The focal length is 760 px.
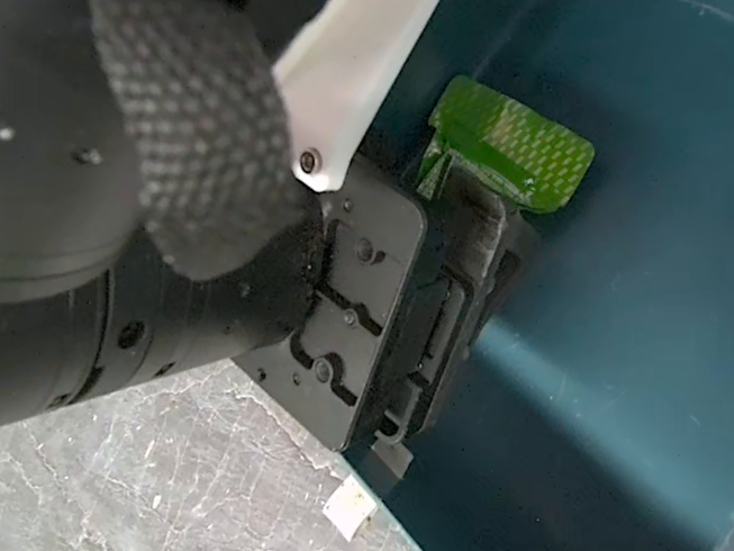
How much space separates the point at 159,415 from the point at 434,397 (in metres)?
0.175

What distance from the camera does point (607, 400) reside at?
248 mm

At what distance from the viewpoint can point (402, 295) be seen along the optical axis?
0.183 meters

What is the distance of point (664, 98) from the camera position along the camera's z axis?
0.272 metres

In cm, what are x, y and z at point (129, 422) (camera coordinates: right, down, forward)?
(-10.2, 5.9, 35.3)

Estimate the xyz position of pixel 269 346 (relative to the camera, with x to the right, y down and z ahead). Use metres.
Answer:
(-0.025, 0.017, 0.206)

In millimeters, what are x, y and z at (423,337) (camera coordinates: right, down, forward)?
(16, 15, 200)

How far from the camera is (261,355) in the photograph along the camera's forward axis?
0.211m

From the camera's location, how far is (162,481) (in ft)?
1.088

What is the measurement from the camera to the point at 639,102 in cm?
27.7

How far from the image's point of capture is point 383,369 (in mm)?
194

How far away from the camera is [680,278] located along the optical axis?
0.248 meters

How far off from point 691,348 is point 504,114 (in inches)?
4.15

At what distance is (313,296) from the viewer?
198 millimetres

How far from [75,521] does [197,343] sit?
0.207 metres

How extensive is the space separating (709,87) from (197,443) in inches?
9.60
